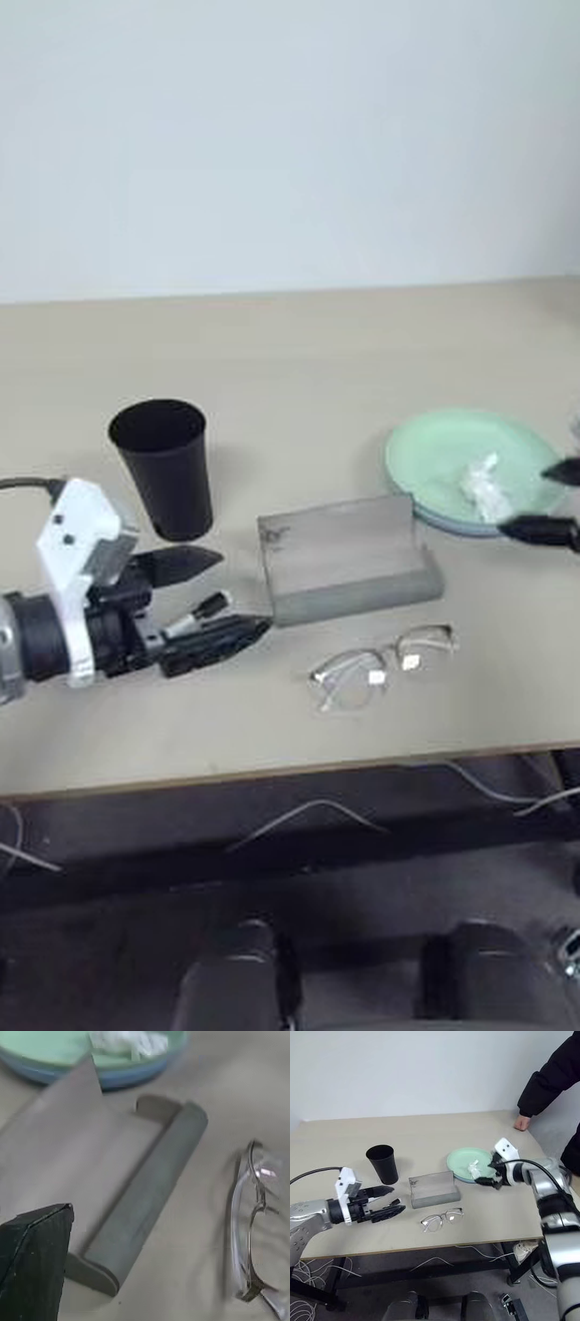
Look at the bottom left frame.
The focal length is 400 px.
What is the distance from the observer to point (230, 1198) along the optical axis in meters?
0.257

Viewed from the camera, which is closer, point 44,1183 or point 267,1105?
point 44,1183

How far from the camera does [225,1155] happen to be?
0.286 meters

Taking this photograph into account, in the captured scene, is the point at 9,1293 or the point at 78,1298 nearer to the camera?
the point at 9,1293

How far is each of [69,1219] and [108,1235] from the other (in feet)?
0.345

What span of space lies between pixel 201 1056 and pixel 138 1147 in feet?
0.529

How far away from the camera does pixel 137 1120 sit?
0.302m

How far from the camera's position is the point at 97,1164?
266mm

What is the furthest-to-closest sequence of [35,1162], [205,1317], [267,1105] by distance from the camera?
1. [267,1105]
2. [35,1162]
3. [205,1317]

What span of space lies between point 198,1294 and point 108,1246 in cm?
5.3

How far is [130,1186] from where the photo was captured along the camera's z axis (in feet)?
0.778

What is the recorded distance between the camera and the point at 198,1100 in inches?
13.14

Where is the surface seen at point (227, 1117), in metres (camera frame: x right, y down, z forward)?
(0.067, -0.047, 0.320)

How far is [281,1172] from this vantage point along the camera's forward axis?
27.6cm

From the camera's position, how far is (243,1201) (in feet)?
0.833

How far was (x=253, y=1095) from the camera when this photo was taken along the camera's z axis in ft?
1.134

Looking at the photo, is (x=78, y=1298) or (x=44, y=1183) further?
(x=44, y=1183)

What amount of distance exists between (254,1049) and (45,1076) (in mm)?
218

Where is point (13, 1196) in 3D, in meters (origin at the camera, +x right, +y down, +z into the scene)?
(-0.075, 0.012, 0.232)

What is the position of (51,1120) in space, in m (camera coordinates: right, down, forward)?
(-0.060, -0.036, 0.259)

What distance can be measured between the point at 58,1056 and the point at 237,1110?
0.175 metres

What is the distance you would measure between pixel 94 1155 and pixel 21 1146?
5.3 centimetres

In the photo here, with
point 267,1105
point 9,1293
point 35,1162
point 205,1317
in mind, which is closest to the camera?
point 9,1293
